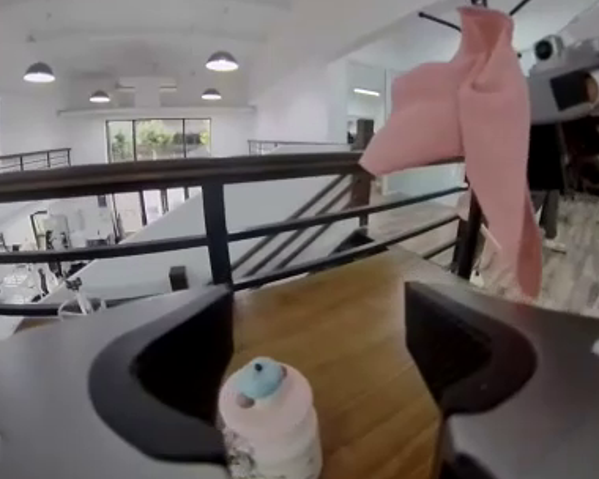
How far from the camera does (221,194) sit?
0.645 m

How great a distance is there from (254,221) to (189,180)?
1680 mm

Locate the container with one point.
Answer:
[270,427]

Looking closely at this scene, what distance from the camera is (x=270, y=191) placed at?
224.8 centimetres

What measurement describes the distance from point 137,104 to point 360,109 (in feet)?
18.086

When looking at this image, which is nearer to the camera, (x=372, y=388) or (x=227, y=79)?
(x=372, y=388)

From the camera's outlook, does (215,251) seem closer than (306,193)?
Yes

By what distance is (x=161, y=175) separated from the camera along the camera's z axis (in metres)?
0.549

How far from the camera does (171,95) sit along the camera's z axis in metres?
5.049

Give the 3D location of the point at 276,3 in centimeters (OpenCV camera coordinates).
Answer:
(-48.2, -383.3, 268.6)

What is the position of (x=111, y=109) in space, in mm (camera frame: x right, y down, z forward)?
(-5182, -3096, 4834)

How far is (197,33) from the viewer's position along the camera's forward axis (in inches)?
134.10

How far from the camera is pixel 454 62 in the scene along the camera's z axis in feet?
0.331

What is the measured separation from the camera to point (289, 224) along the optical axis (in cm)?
78.4

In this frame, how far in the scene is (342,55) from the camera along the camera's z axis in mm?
2368

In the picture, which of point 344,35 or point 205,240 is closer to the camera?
point 205,240

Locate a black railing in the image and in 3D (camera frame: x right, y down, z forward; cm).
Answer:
(205, 183), at (-25.4, -14.1, 60.8)

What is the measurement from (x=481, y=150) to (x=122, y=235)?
805.8 centimetres

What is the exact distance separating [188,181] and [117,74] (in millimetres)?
6922
